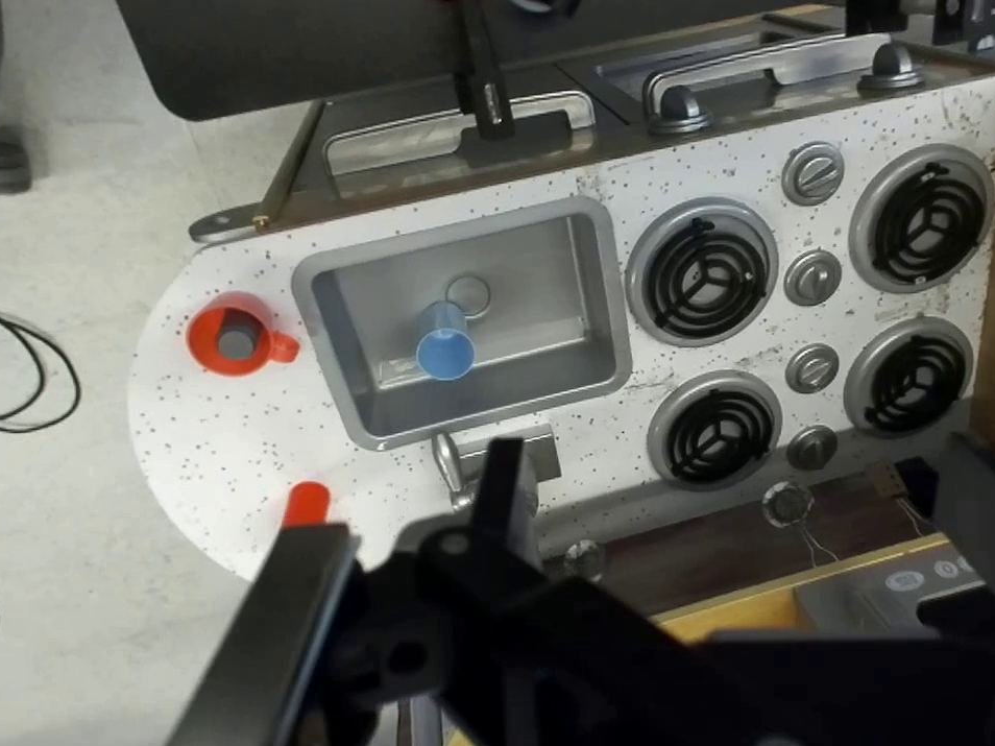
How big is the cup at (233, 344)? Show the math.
Physical span ≈ 6.0 cm
Endpoints: (206, 369), (271, 313)
Apparent span = sqrt((271 - 206)^2 + (369 - 313)^2) = 86 px
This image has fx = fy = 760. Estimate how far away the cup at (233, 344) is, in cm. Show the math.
Depth = focal length * physical span / apparent span = 760 * 6.0 / 86 = 53.0 cm
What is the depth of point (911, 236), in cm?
67.8
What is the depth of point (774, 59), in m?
0.70
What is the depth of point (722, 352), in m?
0.69
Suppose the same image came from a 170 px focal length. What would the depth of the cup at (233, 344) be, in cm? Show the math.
Depth = focal length * physical span / apparent span = 170 * 6.0 / 86 = 11.9 cm
